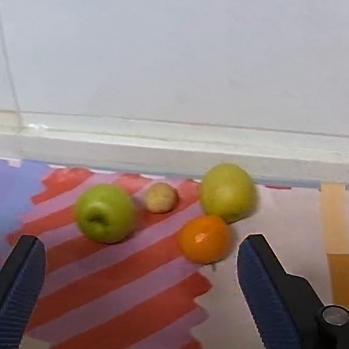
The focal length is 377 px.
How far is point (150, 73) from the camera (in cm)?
32.7
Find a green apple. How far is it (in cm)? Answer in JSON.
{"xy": [104, 212], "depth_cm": 28.8}
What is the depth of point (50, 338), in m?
0.23
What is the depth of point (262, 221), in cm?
31.4
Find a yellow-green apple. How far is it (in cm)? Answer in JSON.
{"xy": [226, 191], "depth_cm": 29.8}
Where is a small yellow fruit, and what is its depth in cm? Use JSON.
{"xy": [159, 197], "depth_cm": 32.6}
